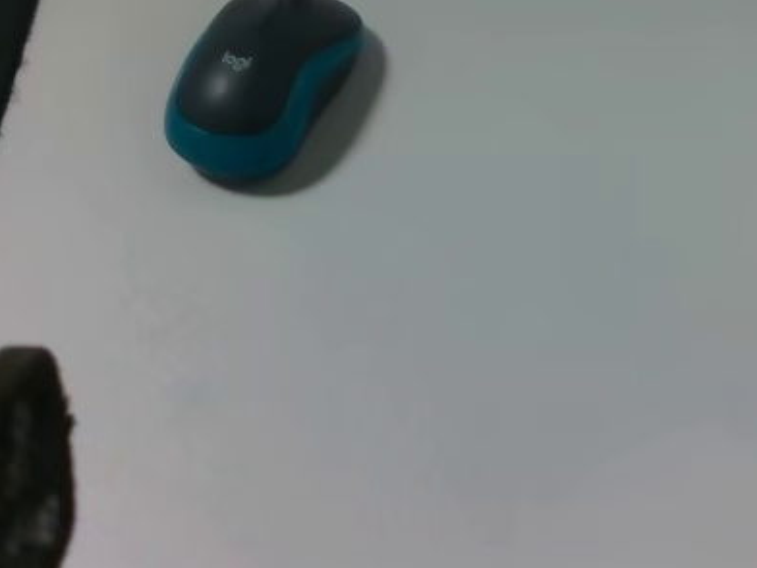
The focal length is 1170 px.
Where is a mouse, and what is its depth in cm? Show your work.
Pixel: (265, 87)
Endpoints: (198, 38), (316, 118)
Size in pixels = sqrt((316 - 198)^2 + (118 - 38)^2) = 143 px
Actual size: about 5.6 cm
Distance from the camera = focal length * actual size / size in pixels = 1170 * 5.6 / 143 = 45.8 cm
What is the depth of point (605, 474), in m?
0.385
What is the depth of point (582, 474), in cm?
38.5
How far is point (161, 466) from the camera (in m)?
0.387
